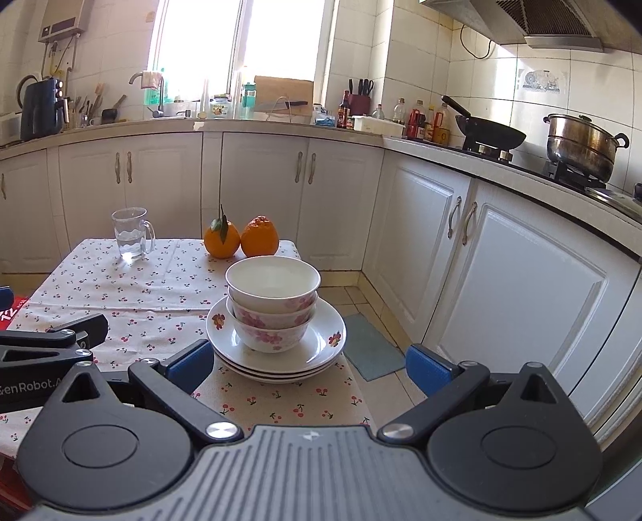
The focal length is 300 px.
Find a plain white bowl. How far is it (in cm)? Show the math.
Location: (273, 284)
Opposite edges: (228, 284), (319, 284)
Size in pixels = 319 - 228 = 91 px
Physical size ≈ 10.6 cm
Depth = focal length * physical size / size in pixels = 300 * 10.6 / 91 = 34.9 cm
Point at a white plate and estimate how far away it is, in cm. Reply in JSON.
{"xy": [313, 351], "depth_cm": 38.0}
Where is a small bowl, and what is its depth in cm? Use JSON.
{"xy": [266, 340], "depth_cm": 33.4}
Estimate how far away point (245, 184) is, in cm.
127.7
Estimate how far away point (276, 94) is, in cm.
145.6
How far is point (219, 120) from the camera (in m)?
1.072
